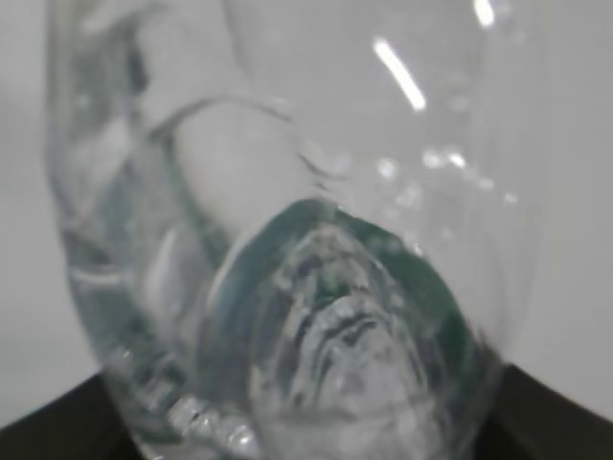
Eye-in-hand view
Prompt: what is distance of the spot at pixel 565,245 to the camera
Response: Looks like 36.3 centimeters.

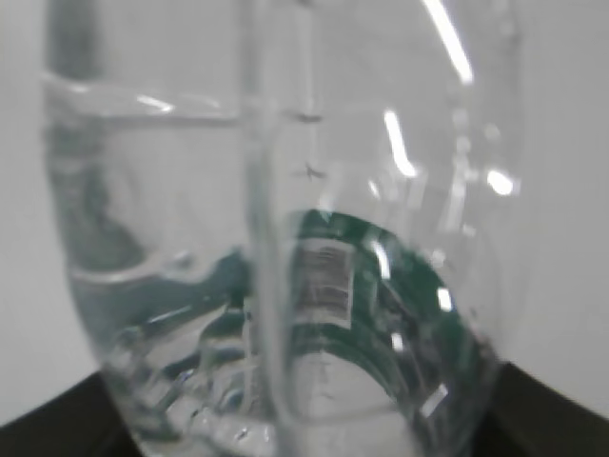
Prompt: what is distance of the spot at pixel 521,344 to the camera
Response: Looks like 28.8 centimeters.

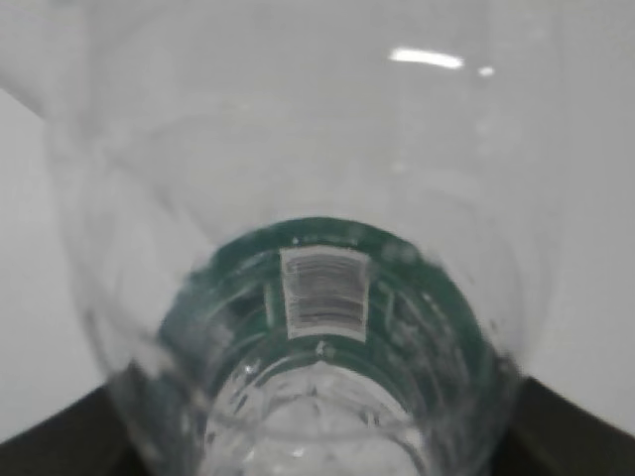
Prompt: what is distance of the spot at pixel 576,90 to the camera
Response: Looks like 36.1 centimeters.

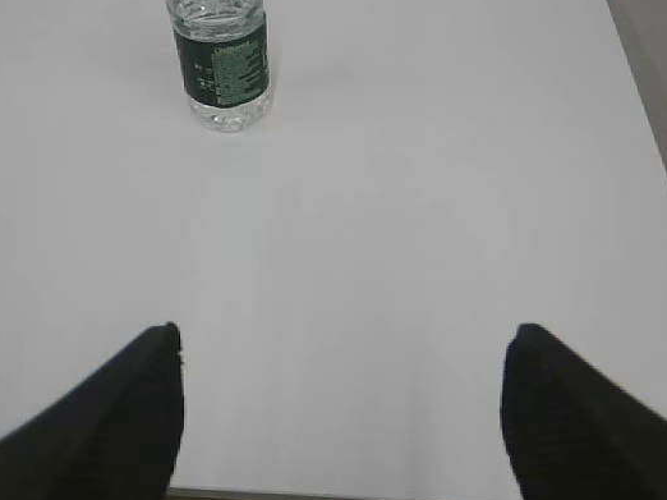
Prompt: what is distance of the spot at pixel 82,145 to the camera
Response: Looks like 44.3 centimeters.

